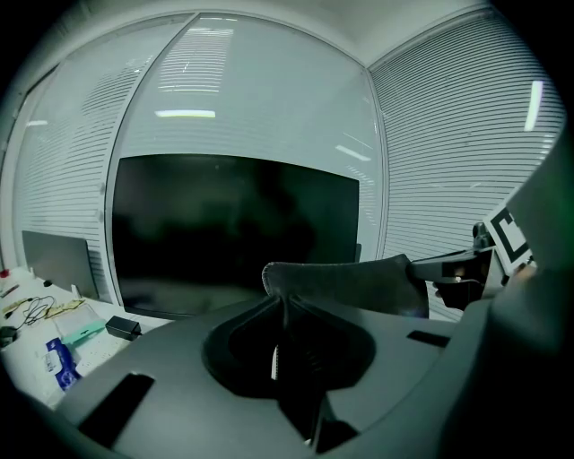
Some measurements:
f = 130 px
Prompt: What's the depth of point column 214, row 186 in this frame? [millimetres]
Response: 228 millimetres

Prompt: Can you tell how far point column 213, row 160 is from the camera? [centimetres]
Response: 22.3 centimetres

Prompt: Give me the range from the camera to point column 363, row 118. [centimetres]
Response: 58.9 centimetres

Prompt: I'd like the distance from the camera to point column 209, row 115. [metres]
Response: 0.335 metres

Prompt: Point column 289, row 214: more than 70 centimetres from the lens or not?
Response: no

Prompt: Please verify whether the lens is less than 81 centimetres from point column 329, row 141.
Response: yes

